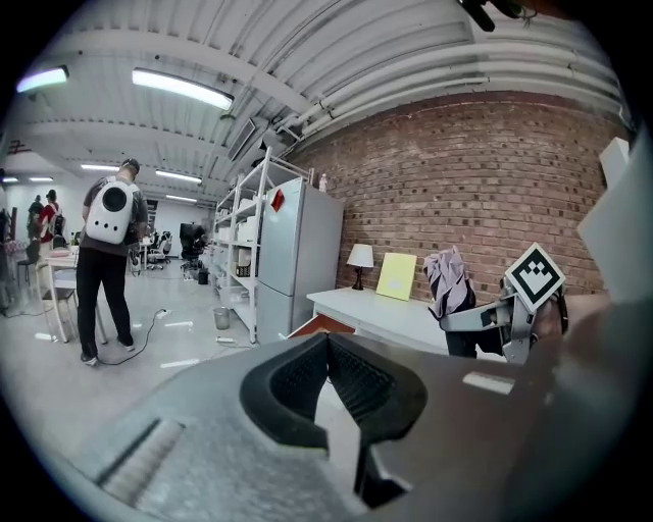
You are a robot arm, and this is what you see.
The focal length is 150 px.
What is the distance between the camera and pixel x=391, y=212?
117.4 cm
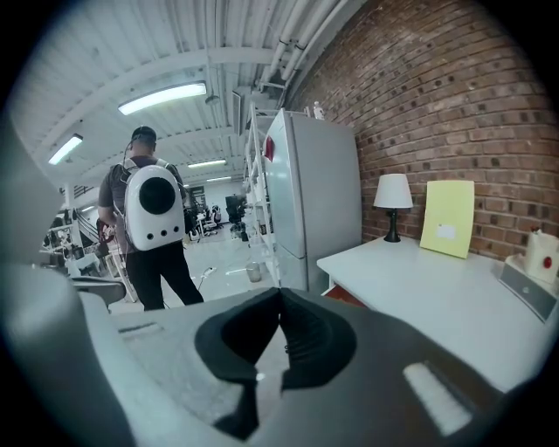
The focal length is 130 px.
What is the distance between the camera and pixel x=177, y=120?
178.2 cm
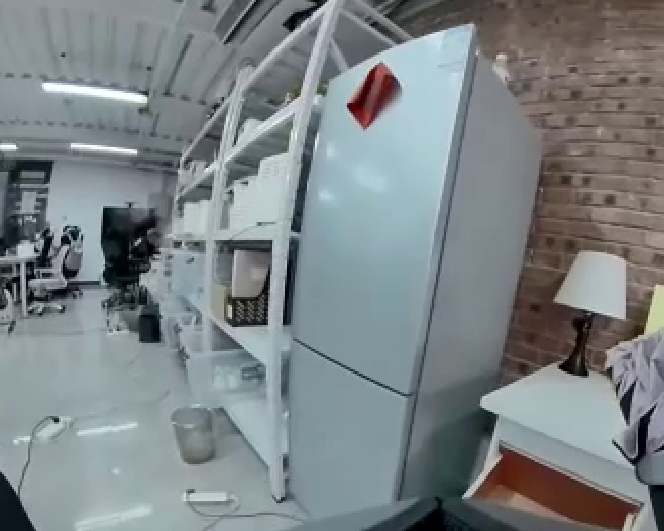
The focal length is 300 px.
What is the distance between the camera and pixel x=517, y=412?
39.8 cm
